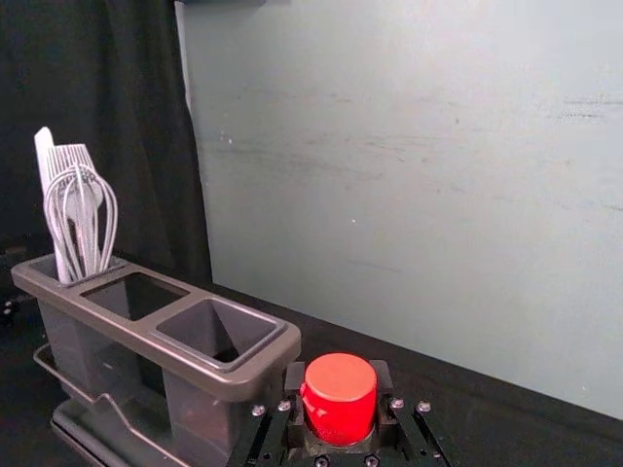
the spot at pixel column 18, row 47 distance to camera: 68.4 cm
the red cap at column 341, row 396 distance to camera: 13.2 cm
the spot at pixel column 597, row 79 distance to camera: 52.9 cm
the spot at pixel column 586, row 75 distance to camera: 53.3 cm
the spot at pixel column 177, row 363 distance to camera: 19.8 cm
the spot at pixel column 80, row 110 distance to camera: 77.9 cm
